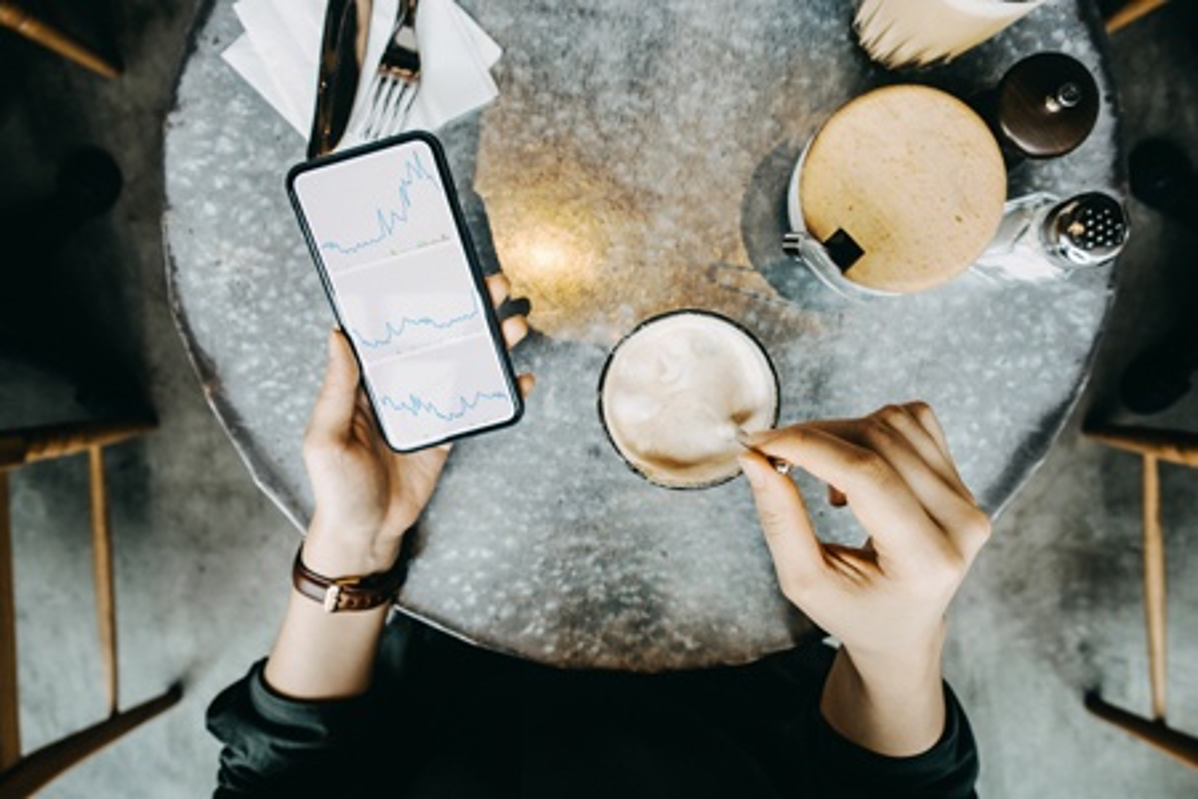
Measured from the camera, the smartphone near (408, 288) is 54.1 cm away.
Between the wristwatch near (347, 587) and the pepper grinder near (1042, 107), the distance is 42.9 cm.
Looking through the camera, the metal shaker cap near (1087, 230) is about 51.6 cm away.
